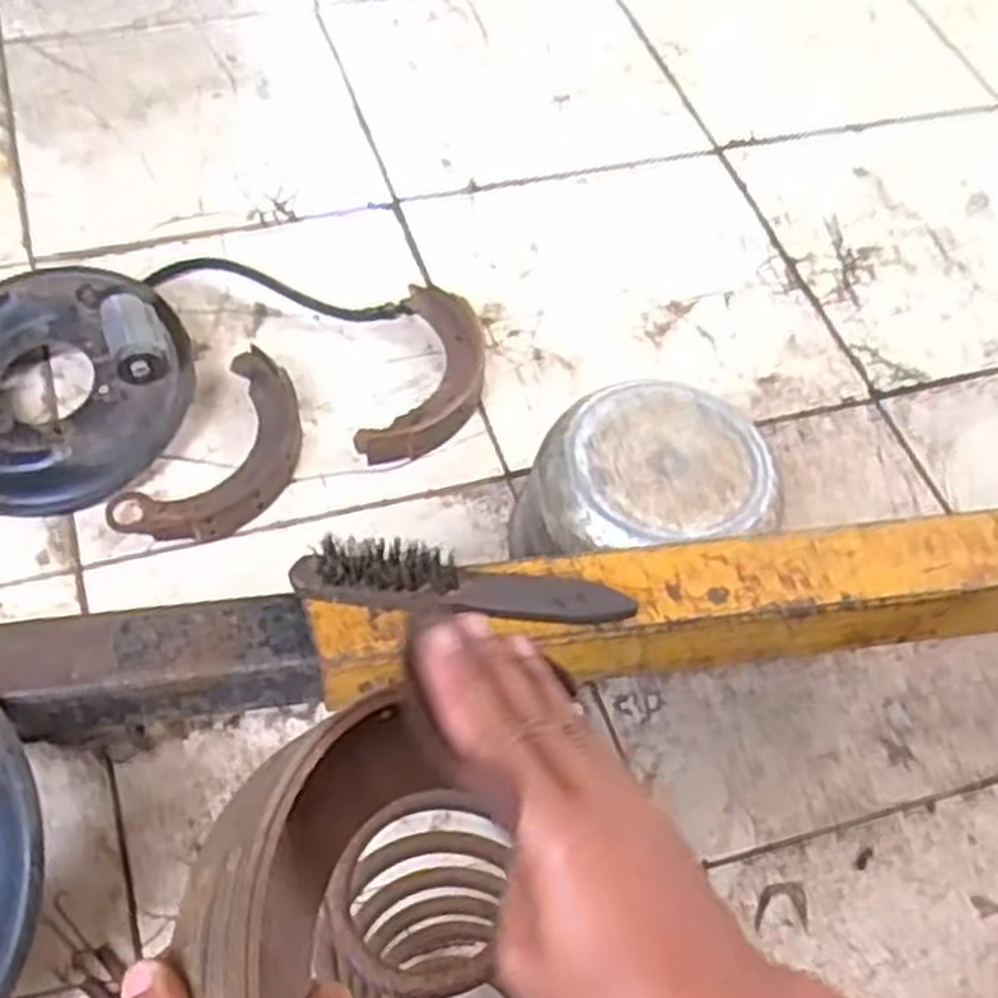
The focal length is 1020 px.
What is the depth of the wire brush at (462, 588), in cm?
70.0
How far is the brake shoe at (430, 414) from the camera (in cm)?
101.1
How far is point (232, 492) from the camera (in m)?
0.944
